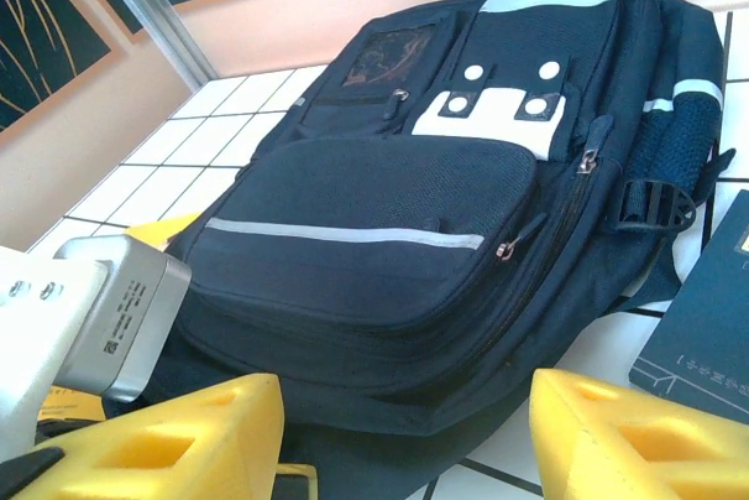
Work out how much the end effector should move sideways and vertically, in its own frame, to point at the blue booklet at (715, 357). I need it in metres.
right 0.140; down 0.079
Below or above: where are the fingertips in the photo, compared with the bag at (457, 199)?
below
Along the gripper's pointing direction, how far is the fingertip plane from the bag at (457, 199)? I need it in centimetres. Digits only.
18.8
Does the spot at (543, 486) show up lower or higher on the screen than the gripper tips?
lower
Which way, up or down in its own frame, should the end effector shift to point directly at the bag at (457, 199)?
down
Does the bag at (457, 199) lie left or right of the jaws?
right
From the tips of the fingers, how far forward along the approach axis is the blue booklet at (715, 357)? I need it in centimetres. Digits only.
9.7
